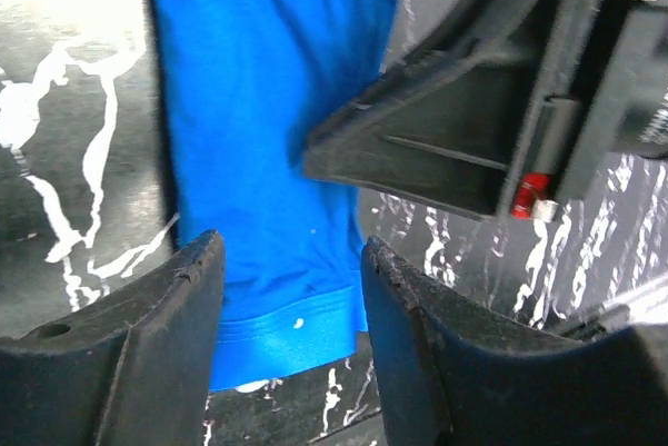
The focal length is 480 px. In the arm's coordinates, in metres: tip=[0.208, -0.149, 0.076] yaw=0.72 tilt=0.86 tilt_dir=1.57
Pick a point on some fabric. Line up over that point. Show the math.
Fabric: pixel (276, 26)
Where the gripper would land: (214, 201)
Error right in the image ≈ 0.031 m
Error up in the image ≈ 0.066 m
Image right, in the arm's axes = (cos(yaw), sin(yaw)) = (cos(0.72), sin(0.72)) = (0.752, 0.659)
Image up, in the arm's axes = (-sin(yaw), cos(yaw)) = (-0.659, 0.752)
Move = error right · image right + error up · image up = 0.031 · (0.752, 0.659) + 0.066 · (-0.659, 0.752) = (-0.020, 0.070) m
New position = tip + move = (0.208, -0.149) + (-0.020, 0.070) = (0.188, -0.079) m
Length of the move = √((-0.020)² + 0.070²) = 0.073 m
Lined up already (within 0.02 m)? 0.073 ≥ 0.02, so no
